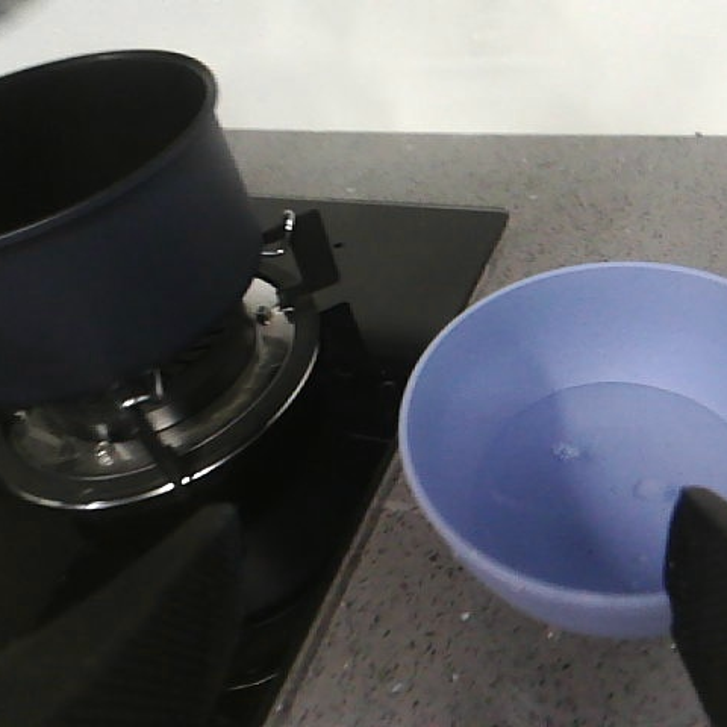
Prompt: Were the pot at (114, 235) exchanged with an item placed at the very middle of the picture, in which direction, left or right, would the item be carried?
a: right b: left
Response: b

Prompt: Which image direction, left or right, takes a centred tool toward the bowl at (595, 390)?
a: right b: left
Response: a

